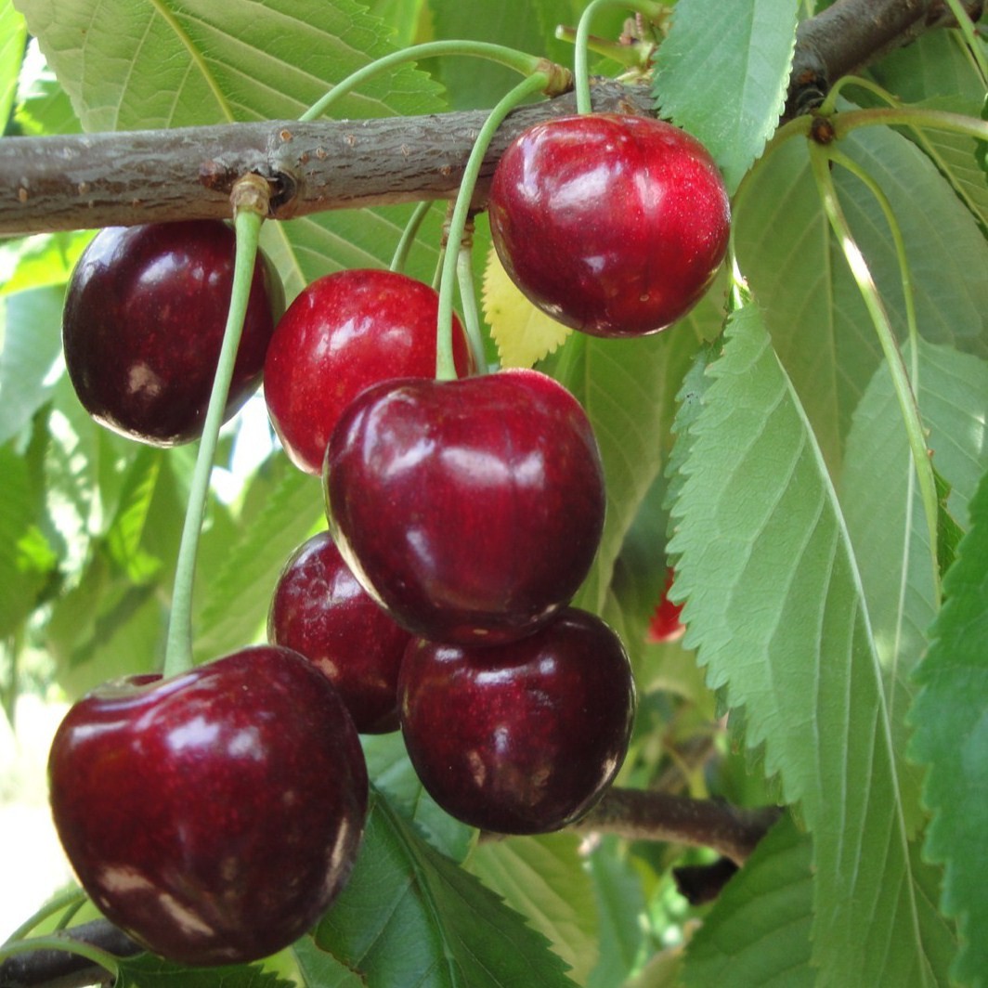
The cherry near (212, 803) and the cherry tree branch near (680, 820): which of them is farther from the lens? the cherry tree branch
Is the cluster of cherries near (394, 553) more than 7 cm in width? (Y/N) N
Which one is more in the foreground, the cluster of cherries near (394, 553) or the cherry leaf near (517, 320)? the cluster of cherries
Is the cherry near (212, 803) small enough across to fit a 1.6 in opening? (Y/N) Y
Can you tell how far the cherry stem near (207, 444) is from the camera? 14.8 cm
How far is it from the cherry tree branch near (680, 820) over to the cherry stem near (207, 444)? 12.2 cm
